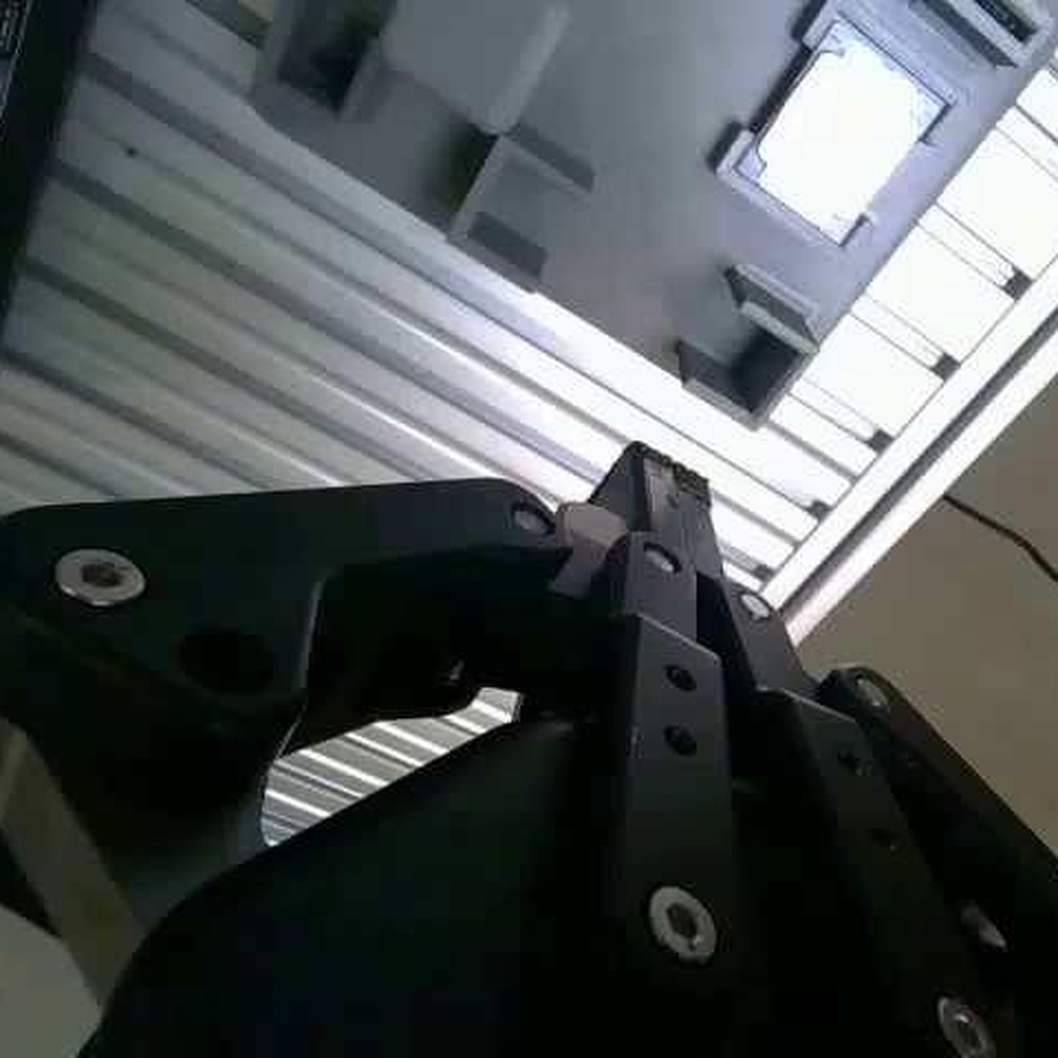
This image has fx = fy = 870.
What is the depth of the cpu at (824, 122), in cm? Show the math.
Physical size ~ 4.3 cm
Opposite edges: (789, 95), (890, 173)
Size in pixels = sqrt((890 - 789)**2 + (173 - 95)**2) = 128 px
Depth = focal length * physical size / size in pixels = 870 * 4.3 / 128 = 29.2 cm
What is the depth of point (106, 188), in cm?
30.8
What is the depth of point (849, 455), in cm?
37.0
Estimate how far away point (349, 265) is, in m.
0.324
